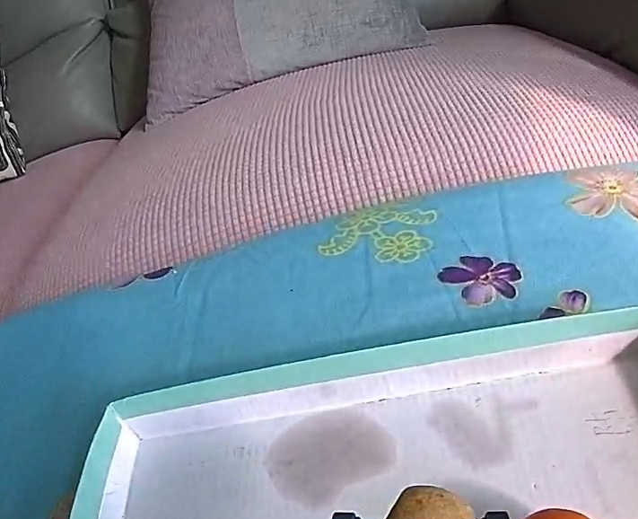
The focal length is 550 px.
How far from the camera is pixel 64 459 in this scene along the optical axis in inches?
11.64

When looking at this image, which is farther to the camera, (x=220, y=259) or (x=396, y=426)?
(x=220, y=259)

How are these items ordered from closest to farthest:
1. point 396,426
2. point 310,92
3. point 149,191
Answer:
point 396,426 → point 149,191 → point 310,92

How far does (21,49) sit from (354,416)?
1.072 m

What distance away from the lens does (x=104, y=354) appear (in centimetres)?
36.2

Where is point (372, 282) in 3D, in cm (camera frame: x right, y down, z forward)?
(3.3, 1.4, 33.7)

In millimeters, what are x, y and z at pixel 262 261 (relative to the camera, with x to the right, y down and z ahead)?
(-40, 1, 390)

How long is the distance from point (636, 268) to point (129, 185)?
1.688 feet

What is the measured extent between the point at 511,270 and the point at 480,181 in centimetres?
14.6

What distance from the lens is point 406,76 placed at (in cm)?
60.5

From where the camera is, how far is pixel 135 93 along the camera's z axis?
95.1cm

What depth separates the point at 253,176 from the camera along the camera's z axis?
50.6cm

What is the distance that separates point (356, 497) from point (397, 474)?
0.067 ft

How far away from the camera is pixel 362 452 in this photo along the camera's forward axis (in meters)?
0.238

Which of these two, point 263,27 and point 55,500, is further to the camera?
point 263,27

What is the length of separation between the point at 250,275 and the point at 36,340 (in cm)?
19.1

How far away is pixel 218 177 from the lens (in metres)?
0.530

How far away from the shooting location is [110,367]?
348 mm

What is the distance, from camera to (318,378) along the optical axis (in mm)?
256

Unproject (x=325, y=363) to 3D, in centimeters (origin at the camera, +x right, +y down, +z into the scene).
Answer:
(0.3, 4.8, 25.3)

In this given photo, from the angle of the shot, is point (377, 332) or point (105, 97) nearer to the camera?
point (377, 332)

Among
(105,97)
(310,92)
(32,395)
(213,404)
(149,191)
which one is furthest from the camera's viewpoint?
(105,97)

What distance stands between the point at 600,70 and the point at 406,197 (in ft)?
1.004
